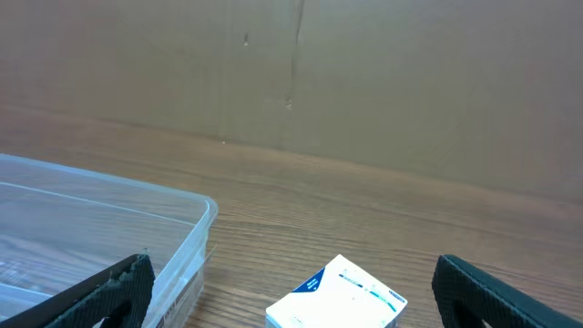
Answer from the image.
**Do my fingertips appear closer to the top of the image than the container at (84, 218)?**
No.

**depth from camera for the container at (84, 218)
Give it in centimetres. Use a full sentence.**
The depth of the container at (84, 218) is 32.3 cm.

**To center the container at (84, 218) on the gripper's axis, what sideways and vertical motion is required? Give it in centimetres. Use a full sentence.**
The in-plane displacement from the gripper axis to the container at (84, 218) amounts to 22.7 cm left and 11.8 cm down.

